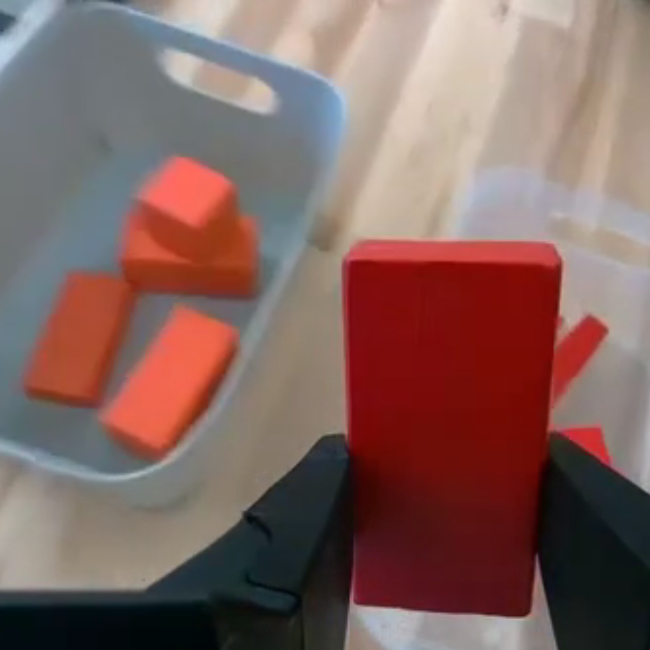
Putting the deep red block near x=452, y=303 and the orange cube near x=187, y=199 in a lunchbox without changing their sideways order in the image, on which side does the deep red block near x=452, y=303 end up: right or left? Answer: right
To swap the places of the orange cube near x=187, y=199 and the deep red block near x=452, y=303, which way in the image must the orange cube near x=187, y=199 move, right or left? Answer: right
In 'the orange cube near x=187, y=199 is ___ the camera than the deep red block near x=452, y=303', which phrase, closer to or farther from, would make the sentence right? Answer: farther from
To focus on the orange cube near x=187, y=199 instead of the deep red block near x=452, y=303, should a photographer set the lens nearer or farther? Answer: farther
